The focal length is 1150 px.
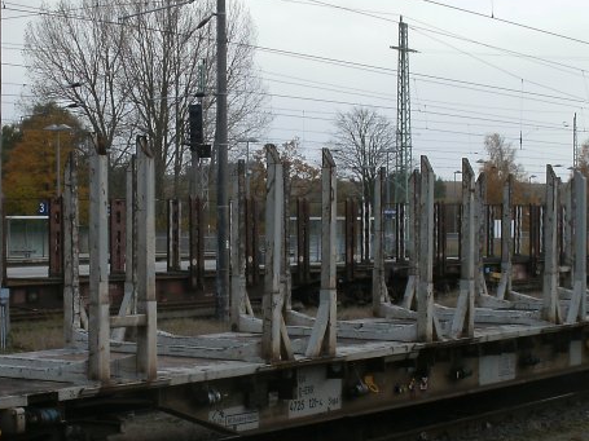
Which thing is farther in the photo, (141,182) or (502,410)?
(502,410)

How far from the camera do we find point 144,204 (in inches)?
343

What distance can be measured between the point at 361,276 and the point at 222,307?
277 inches

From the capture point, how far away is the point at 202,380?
9.17 meters

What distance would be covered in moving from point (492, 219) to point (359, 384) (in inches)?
1103

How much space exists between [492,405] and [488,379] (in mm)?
1911

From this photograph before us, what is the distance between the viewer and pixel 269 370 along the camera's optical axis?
32.2ft

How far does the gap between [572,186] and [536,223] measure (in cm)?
2215

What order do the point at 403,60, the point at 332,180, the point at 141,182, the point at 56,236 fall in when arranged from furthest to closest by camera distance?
1. the point at 403,60
2. the point at 56,236
3. the point at 332,180
4. the point at 141,182

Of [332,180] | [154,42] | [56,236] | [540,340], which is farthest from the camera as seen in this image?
[154,42]

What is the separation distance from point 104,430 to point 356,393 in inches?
128

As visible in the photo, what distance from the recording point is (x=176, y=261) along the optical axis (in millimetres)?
26242

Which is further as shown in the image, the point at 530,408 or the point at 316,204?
the point at 316,204

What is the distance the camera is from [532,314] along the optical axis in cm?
1466

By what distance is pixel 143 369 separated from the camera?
8612 mm

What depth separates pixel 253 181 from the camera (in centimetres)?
3897

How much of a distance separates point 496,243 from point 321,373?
3352 cm

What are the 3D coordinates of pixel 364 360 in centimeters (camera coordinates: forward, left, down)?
(1101, -67, 134)

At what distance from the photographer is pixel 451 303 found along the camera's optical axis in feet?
97.1

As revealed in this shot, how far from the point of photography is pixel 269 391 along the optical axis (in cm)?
1016

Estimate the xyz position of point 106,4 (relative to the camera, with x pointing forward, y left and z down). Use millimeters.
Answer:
(40307, 6558, -7521)

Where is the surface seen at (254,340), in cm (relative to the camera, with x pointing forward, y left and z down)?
(1092, 38, 115)

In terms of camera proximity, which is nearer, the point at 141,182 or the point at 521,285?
the point at 141,182
